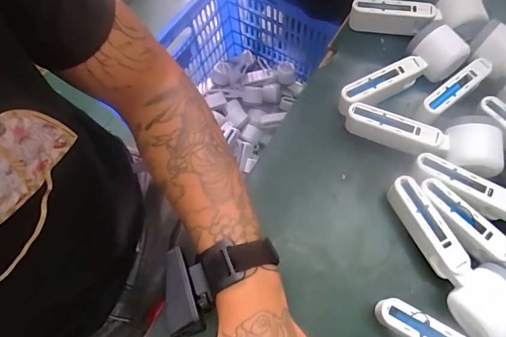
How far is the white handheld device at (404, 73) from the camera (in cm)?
43.3
